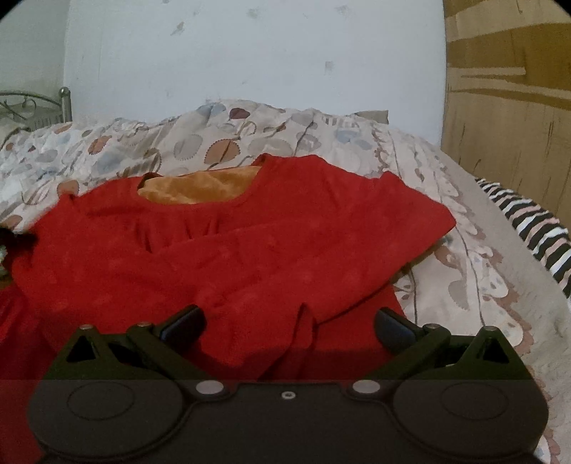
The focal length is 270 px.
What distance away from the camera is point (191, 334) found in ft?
0.385

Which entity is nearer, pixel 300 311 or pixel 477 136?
pixel 300 311

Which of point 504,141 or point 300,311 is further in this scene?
point 504,141

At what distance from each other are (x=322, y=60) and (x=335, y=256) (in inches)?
48.88

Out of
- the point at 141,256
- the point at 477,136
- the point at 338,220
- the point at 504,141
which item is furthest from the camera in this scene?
the point at 477,136

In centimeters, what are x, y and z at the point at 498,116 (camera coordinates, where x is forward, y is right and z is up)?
(65.1, 75.3, 46.7)

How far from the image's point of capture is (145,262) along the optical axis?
0.180 meters

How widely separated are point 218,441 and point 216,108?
1.909 feet

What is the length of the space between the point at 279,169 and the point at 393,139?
0.273 meters

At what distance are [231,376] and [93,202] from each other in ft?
0.978

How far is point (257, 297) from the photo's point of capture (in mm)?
153

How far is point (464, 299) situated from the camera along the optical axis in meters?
0.164

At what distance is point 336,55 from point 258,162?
1.074 m

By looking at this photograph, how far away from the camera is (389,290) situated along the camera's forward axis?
0.170m

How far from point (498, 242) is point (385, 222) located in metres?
0.152

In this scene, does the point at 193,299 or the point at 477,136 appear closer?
the point at 193,299

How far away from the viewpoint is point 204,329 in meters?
0.133

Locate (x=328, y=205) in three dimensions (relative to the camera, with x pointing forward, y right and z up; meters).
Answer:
(0.265, 0.040, 0.041)

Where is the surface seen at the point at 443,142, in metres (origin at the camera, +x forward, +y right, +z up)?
(1.122, 0.788, 0.528)

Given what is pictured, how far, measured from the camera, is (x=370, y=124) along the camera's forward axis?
514 millimetres

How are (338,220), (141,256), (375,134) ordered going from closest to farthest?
(141,256) < (338,220) < (375,134)

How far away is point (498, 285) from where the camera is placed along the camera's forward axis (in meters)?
0.171

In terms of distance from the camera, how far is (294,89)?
1.130 meters
